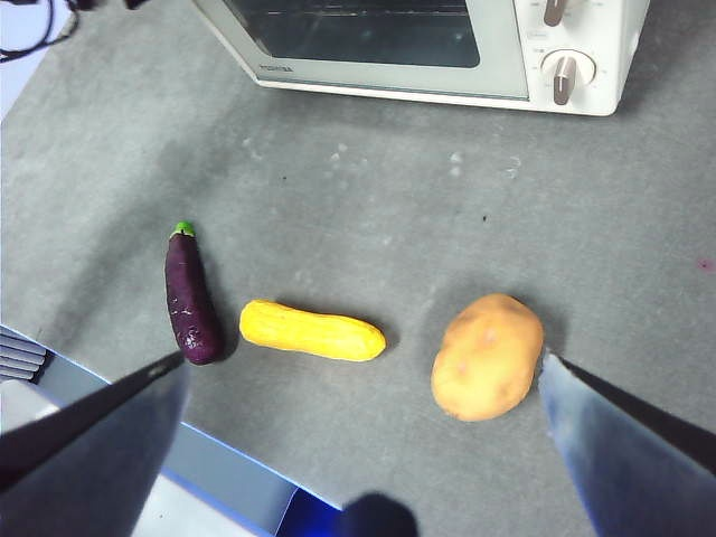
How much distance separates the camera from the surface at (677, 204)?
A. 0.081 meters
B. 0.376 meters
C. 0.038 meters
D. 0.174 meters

B

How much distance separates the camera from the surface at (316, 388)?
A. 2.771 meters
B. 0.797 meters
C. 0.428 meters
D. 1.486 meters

C

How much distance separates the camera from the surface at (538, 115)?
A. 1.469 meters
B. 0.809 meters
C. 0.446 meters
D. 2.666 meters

C

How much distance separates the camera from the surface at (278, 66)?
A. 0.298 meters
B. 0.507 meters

B

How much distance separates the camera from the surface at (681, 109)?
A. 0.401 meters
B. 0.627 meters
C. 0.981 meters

A

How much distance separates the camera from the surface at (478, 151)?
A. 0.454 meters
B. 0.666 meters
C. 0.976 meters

A

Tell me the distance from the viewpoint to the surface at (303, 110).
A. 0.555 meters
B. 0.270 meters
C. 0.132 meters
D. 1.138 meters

A

